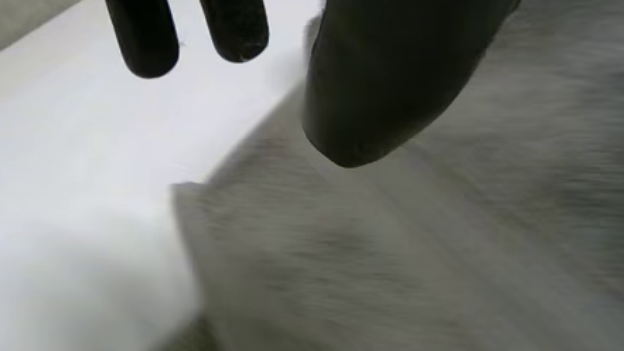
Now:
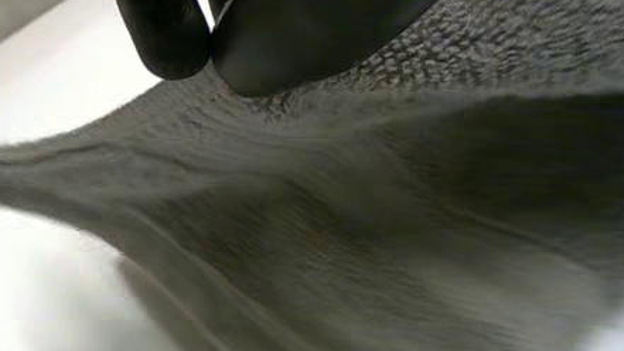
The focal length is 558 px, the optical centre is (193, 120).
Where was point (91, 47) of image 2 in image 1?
[27, 112]
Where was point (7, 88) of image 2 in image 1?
out of view
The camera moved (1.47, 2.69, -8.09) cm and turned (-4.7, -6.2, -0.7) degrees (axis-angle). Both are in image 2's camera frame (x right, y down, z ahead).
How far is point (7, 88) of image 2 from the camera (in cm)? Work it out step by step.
In image 1: out of view, so can't triangulate
Depth by eye ≈ 57.3 cm
